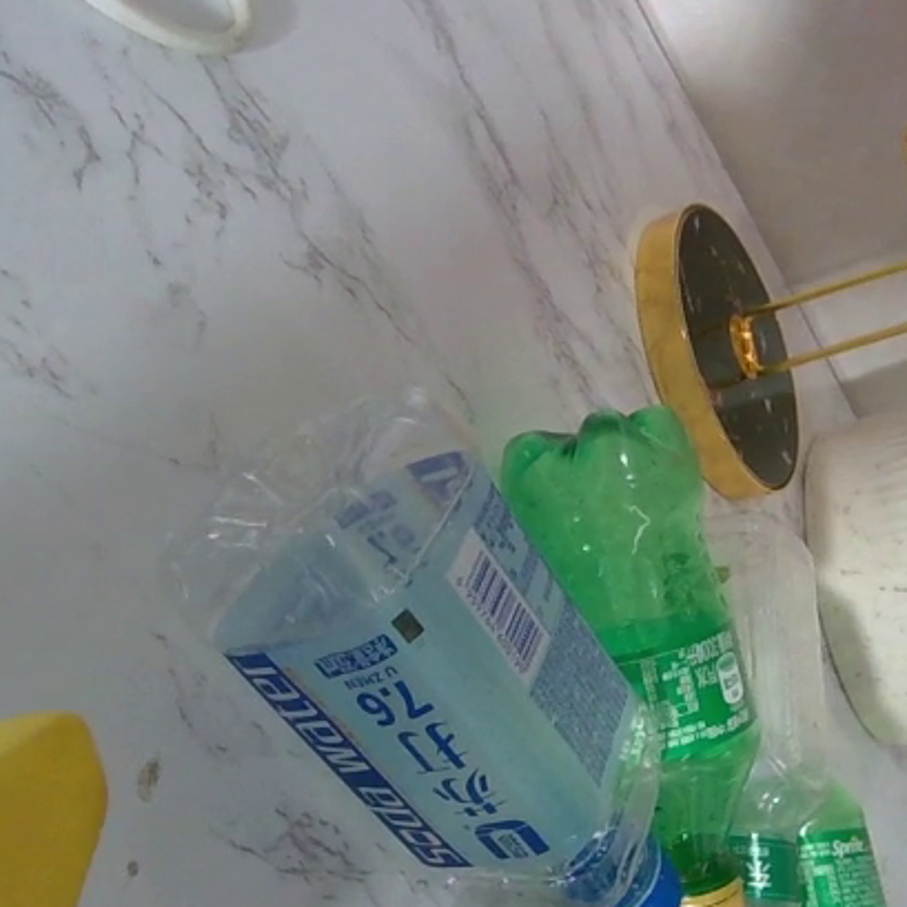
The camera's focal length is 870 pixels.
Question: With view-space z negative in front of the camera, would the green bottle seen at [606, 497] or the blue-labelled bottle seen at [360, 573] have a z of smaller magnitude? Answer the blue-labelled bottle seen at [360, 573] or the green bottle seen at [606, 497].
Answer: the blue-labelled bottle

Question: Which direction, right or left as seen by the camera, moves the blue-labelled bottle seen at [360, 573] horizontally farther from the green bottle seen at [606, 497]?
Answer: left

Question: Which edge should a side-to-side scan start from, left or right, if the blue-labelled bottle seen at [360, 573] is meant to come ahead of the green bottle seen at [606, 497]?
Answer: left

